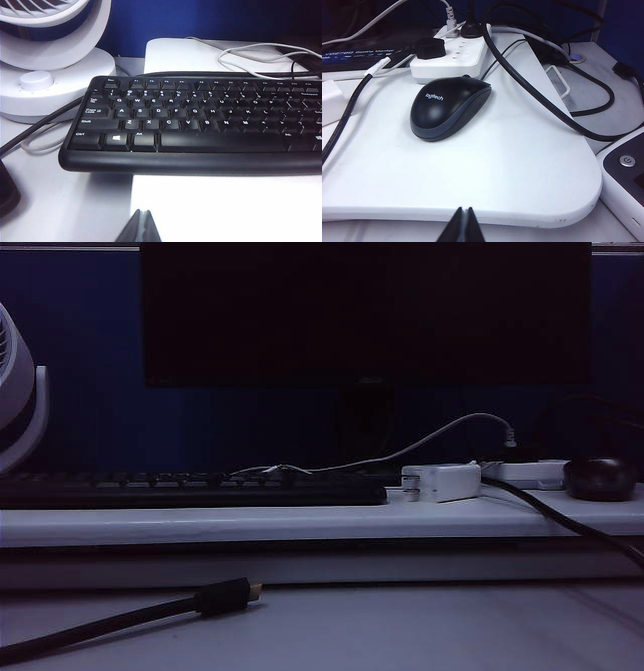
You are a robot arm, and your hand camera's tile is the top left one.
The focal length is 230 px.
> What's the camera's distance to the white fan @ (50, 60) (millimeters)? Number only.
334
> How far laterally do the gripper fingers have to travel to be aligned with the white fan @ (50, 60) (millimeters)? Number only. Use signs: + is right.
-160
